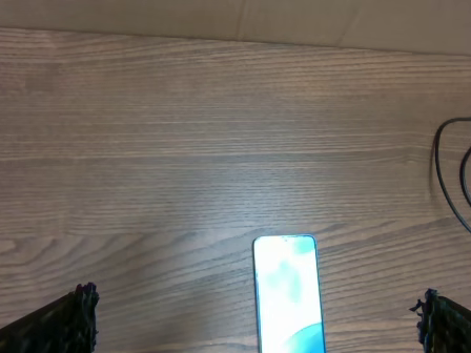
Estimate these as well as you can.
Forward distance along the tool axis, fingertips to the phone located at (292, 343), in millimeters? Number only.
194
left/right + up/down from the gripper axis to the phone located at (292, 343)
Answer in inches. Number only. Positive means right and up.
+1.4, -9.7
